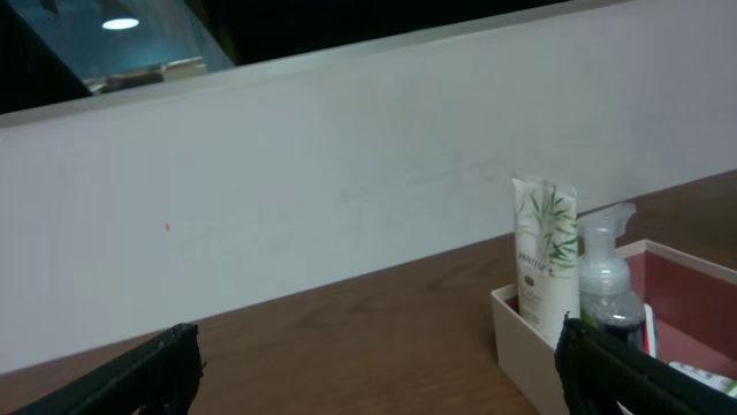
> Need the closer of the spot at pixel 363,334 and the spot at pixel 559,272 to the camera.
(A) the spot at pixel 559,272
(B) the spot at pixel 363,334
A
> Can you tell if the spot at pixel 333,389 is more than 40 in away from the camera?
(A) No
(B) Yes
A
> Estimate the camera's range to the spot at pixel 636,394.
(A) 0.9 in
(B) 2.7 in
(C) 1.6 in
B
> Give me the depth of the spot at pixel 713,308.
(A) 81.7 in
(B) 24.6 in
(C) 13.5 in
(D) 44.9 in
C
> What distance separates the spot at pixel 85,284 from the camera?
(A) 22.5 in
(B) 49.0 in
A
